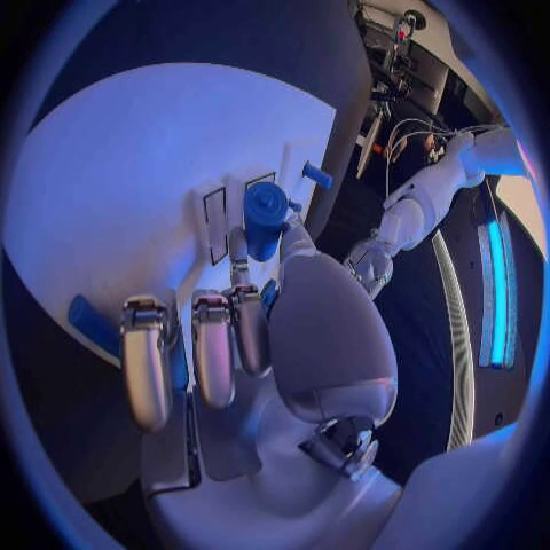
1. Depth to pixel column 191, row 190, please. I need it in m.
Approximately 0.094 m.
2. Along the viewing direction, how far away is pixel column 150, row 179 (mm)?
Maybe 66 mm.
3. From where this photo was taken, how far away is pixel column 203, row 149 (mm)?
Close to 85 mm.
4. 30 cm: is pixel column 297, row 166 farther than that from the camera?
No
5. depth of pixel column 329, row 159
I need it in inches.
Maybe 12.2 in.
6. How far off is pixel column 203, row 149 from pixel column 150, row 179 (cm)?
Somewhere around 3.9 cm.
